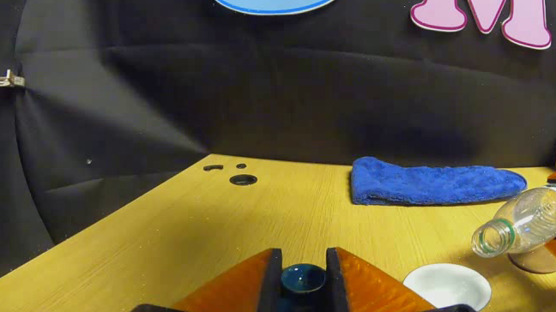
Operator: Along the viewing direction, how far away is the wooden table @ <160, 240>? Give it in cm. Return JSON.
Robot: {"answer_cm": 33.2}
Operator: When you look at this photo, can you tell me which of the two, pixel <83, 43> or the point @ <302, 281>, is positioned farther away from the camera that took it? Return JSON.
Robot: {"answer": "pixel <83, 43>"}
Operator: How far off is pixel <510, 87> from whoever took this picture? Give it in cm. Return JSON.
Robot: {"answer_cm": 40.7}
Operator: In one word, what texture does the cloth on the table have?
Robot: Fluffy
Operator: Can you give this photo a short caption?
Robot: Robot gripper over a wooden table
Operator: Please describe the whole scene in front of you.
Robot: Your gripper, with orange and black fingers, is over a light wooden table and has a dark, round-topped object between its fingers. A folded blue cloth lies toward the back, with a white dish and a tilted clear bottle on the right. Behind the table hangs a black sheet with pink-edged letters partly visible at the top.
Operator: How far does the camera sit from pixel <122, 142>? Give it in cm. Return JSON.
Robot: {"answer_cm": 62.0}
